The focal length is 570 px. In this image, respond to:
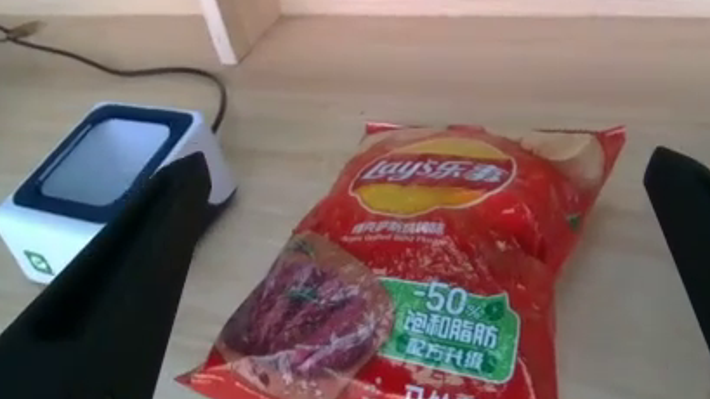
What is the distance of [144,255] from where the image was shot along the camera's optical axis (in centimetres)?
9.2

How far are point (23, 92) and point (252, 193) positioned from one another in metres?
0.314

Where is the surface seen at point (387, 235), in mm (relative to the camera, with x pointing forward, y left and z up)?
(252, -15, -16)

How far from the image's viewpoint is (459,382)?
0.201 m

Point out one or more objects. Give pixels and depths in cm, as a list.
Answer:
- red chip bag (436, 297): 22.3 cm
- white scanner (115, 184): 32.5 cm

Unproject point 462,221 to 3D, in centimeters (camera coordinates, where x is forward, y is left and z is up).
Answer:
(24.9, -4.8, -1.0)

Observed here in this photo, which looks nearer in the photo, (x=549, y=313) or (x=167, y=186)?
(x=167, y=186)

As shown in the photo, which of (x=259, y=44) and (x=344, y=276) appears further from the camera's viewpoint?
(x=259, y=44)

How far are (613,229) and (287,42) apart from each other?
342 millimetres

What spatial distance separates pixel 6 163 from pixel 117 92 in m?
0.108

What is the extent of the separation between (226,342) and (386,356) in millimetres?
73

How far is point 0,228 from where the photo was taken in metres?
0.334

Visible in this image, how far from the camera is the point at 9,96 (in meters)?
0.556

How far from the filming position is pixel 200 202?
119mm

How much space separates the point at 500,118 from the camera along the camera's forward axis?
391 mm

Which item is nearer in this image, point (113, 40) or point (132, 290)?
point (132, 290)

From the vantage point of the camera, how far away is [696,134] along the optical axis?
0.346m

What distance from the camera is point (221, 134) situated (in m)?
0.446
